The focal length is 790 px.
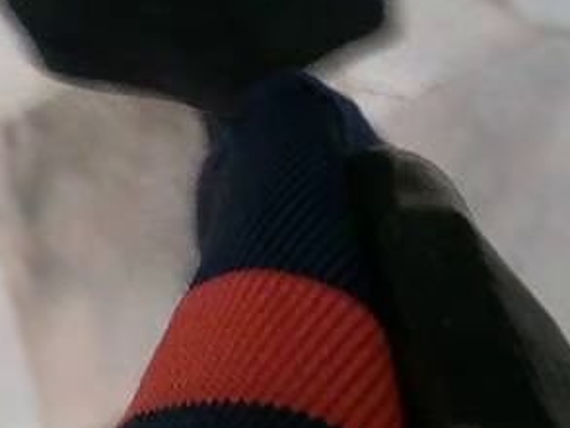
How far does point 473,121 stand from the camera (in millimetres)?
705

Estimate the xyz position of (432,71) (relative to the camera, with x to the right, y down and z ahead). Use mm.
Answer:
(130, -128, 710)

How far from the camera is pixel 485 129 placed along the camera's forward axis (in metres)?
0.70

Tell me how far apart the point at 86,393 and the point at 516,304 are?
0.64 metres

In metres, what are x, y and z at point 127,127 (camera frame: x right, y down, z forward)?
(-0.141, -0.078, 0.690)

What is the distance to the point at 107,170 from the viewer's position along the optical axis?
68.5 cm

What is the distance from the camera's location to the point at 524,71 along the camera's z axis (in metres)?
0.71

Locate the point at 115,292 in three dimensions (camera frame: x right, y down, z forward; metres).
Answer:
(-0.147, 0.068, 0.674)

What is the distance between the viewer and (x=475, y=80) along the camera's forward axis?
710 mm

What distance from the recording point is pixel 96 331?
67.0cm

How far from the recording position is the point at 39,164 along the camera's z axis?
685mm

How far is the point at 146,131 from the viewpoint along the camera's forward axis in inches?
27.15

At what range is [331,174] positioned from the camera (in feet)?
0.25

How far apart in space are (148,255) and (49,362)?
12.6 cm

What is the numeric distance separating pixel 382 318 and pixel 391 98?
0.66 metres

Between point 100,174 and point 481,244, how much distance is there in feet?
2.10
